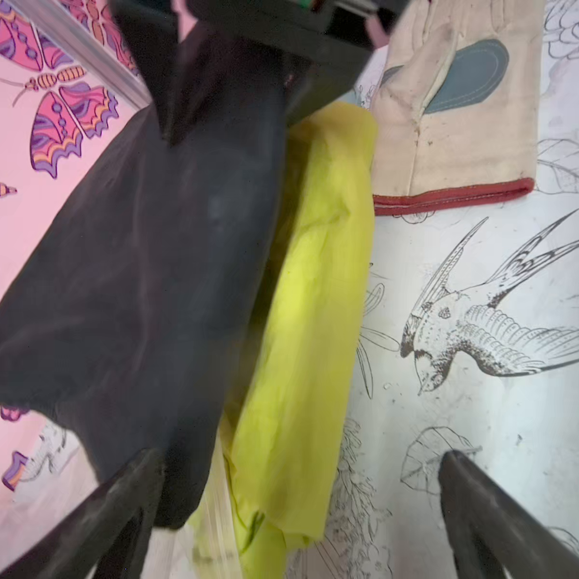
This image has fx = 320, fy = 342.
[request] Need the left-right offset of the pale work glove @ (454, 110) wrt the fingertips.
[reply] 0.13m right.
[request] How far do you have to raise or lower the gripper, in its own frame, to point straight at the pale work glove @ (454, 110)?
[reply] Just 0.09m up.
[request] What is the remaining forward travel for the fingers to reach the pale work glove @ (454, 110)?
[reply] Estimated 0.23m.
